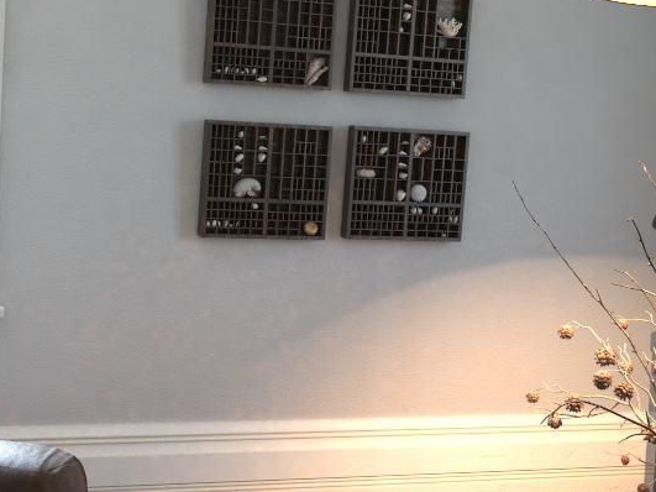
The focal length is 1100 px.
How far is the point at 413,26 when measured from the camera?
4.03 metres

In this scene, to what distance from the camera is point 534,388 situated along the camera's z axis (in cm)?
446

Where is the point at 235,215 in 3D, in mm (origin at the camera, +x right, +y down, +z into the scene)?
(-328, -107, 3866)

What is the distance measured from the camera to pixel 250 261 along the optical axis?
3970 millimetres

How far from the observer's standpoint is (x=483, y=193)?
14.1ft

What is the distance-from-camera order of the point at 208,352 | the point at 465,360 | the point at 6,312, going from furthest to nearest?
the point at 465,360, the point at 208,352, the point at 6,312

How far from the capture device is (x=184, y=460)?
12.8 ft

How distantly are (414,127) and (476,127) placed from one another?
26 centimetres

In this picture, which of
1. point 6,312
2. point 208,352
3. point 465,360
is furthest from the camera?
point 465,360

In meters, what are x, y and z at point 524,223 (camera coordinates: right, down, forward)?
(0.76, -0.09, 4.37)

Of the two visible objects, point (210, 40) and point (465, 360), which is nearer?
point (210, 40)

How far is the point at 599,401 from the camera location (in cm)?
458

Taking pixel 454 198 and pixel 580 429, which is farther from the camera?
pixel 580 429

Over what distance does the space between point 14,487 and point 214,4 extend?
72.1 inches

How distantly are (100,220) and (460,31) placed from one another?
60.2 inches

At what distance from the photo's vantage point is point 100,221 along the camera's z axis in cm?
375

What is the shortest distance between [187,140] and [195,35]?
0.37 meters

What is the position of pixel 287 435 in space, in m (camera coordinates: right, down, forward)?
(-0.15, 0.69, 4.06)

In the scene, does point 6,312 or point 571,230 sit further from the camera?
point 571,230

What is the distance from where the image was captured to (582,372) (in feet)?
14.9

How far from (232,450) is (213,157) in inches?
41.8

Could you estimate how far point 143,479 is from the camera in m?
3.86

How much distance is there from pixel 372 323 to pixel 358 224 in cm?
39
